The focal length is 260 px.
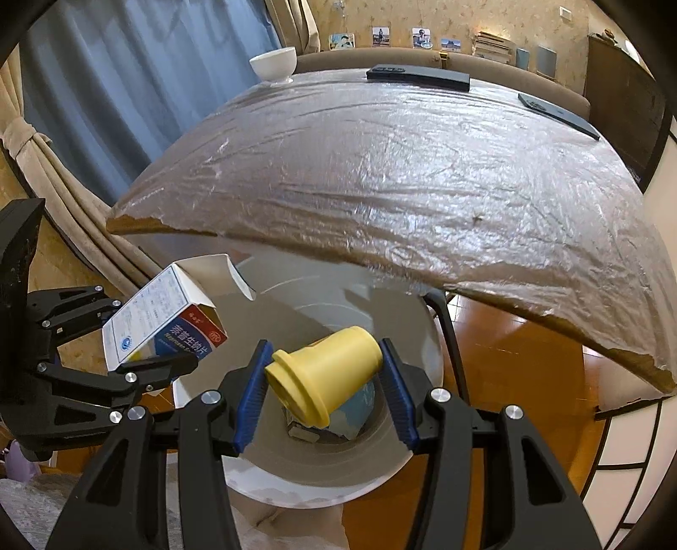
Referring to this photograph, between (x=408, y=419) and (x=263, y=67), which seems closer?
(x=408, y=419)

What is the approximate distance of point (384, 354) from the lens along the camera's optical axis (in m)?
0.108

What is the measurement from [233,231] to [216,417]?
0.489 feet

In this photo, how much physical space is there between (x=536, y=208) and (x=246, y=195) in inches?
9.35

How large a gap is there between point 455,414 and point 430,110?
0.311 m

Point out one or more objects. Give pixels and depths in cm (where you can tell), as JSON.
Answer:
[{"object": "box", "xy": [165, 322], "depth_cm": 10.5}, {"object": "table", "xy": [402, 169], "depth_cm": 18.6}, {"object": "dark phone", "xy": [559, 112]}, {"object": "white bowl", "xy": [274, 64], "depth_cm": 34.3}, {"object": "small yellow plastic bottle", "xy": [328, 375], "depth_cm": 9.6}, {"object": "dark remote", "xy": [419, 76], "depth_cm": 29.2}]

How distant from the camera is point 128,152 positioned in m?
0.674

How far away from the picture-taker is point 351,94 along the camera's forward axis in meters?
0.298

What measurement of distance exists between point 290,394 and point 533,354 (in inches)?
47.49

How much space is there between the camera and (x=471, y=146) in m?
0.191

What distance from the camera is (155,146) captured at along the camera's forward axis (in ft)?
2.534

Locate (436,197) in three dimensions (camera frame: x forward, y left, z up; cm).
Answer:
(16.4, -7.6, 6.1)

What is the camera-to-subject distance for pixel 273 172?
21.6 centimetres

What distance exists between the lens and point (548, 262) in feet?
0.396

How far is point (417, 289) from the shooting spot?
0.488 feet

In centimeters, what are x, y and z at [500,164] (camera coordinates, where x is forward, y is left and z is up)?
(17.3, -15.1, 10.4)

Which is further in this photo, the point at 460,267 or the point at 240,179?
the point at 240,179

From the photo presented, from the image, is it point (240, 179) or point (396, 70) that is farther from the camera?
point (396, 70)
